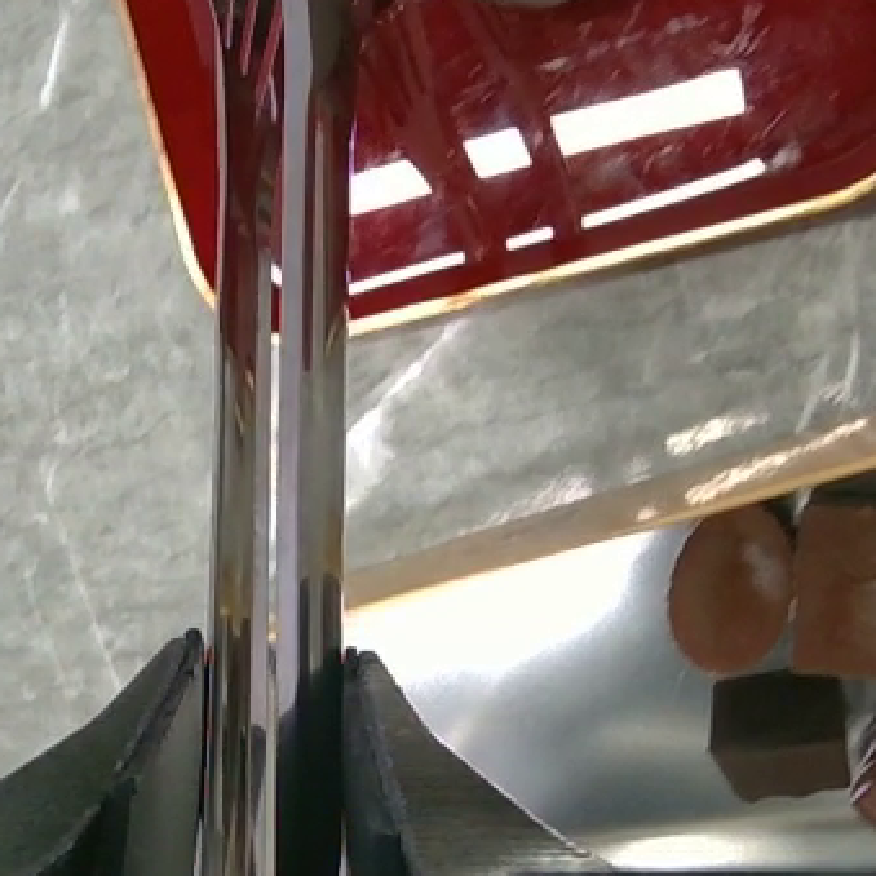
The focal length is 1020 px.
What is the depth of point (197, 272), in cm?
24.8
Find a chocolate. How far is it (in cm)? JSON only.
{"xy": [732, 580], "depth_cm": 21.0}
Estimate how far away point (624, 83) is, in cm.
20.8
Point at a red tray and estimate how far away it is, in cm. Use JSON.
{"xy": [755, 73], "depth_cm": 19.7}
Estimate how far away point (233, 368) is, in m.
0.159
